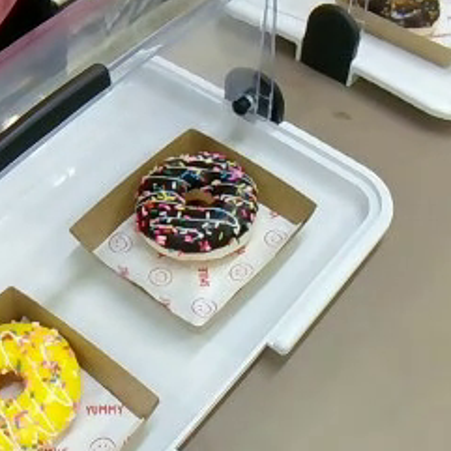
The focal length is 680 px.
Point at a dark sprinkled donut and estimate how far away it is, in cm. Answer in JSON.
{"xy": [195, 203], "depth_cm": 49.7}
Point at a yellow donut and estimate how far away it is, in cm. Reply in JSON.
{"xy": [29, 354], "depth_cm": 44.3}
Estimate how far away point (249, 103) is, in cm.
53.5
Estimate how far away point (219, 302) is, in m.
0.50
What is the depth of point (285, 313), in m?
0.49
